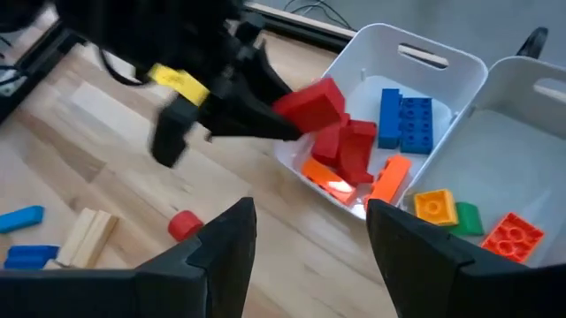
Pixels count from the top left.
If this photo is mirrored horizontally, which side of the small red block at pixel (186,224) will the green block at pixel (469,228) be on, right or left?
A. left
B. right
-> A. left
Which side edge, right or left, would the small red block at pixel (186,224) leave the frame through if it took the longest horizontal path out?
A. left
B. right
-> B. right
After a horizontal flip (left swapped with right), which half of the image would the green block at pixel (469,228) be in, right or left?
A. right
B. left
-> B. left
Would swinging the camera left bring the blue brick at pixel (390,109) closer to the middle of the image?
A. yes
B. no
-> B. no
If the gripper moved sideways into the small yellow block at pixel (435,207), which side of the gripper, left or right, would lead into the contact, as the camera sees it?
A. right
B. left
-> A. right
